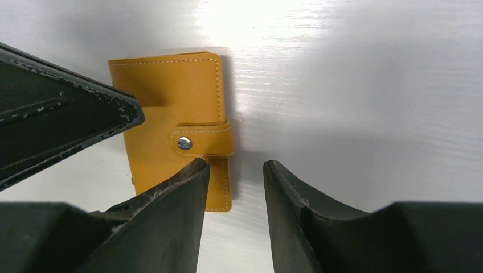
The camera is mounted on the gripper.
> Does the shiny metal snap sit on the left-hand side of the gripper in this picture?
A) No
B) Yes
B) Yes
